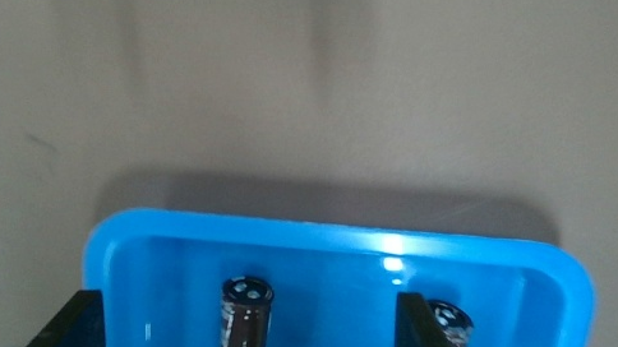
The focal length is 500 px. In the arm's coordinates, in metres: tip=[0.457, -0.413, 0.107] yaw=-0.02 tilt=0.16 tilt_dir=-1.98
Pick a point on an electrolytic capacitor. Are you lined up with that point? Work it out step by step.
Electrolytic capacitor: pixel (247, 297)
Going straight down, the gripper lands at: (270, 218)
Offset right in the picture ≈ -0.014 m
Offset up in the picture ≈ -0.049 m
Picture right, in the arm's axes = (cos(yaw), sin(yaw)) = (cos(-0.02), sin(-0.02)) = (1.000, -0.020)
Picture up, in the arm's axes = (-sin(yaw), cos(yaw)) = (0.020, 1.000)
Move = offset right × picture right + offset up × picture up = -0.014 × (1.000, -0.020) + (-0.049) × (0.020, 1.000) = (-0.015, -0.049) m
New position = tip + move = (0.457, -0.413) + (-0.015, -0.049) = (0.442, -0.462) m
Length of the move = √((-0.015)² + (-0.049)²) = 0.051 m
Lined up (within 0.02 m)? 0.051 ≥ 0.02, so no
